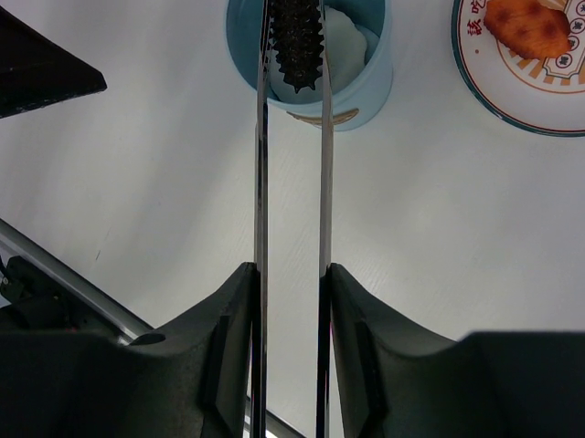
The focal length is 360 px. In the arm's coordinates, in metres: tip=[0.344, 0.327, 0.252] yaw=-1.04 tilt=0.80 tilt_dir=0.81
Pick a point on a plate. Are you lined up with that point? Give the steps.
Plate: pixel (535, 95)
Spot straight below the gripper: (357, 218)
Gap right in the image ~ 0.156 m
Gap up in the image ~ 0.111 m
Image right, in the arm's axes = (cos(yaw), sin(yaw)) = (cos(-1.04), sin(-1.04)) = (0.506, -0.862)
Image up, in the arm's axes = (-sin(yaw), cos(yaw)) = (0.862, 0.506)
Move = gap right * image right + gap up * image up = 0.156 * (0.506, -0.862) + 0.111 * (0.862, 0.506) = (0.175, -0.078) m
New position = tip + move = (0.344, 0.327) + (0.175, -0.078) = (0.519, 0.249) m
Distance to move = sqrt(0.175**2 + (-0.078)**2) = 0.192 m
Lined up (within 0.02 m)? 0.192 >= 0.02, so no
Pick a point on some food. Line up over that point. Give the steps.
Food: pixel (535, 31)
Spot straight below the gripper: (357, 218)
Gap right in the image ~ 0.148 m
Gap up in the image ~ 0.159 m
Image right, in the arm's axes = (cos(yaw), sin(yaw)) = (cos(-1.04), sin(-1.04)) = (0.506, -0.862)
Image up, in the arm's axes = (-sin(yaw), cos(yaw)) = (0.862, 0.506)
Move = gap right * image right + gap up * image up = 0.148 * (0.506, -0.862) + 0.159 * (0.862, 0.506) = (0.212, -0.047) m
New position = tip + move = (0.344, 0.327) + (0.212, -0.047) = (0.556, 0.280) m
Distance to move = sqrt(0.212**2 + (-0.047)**2) = 0.217 m
Lined up before the move (within 0.02 m)? 0.217 >= 0.02, so no
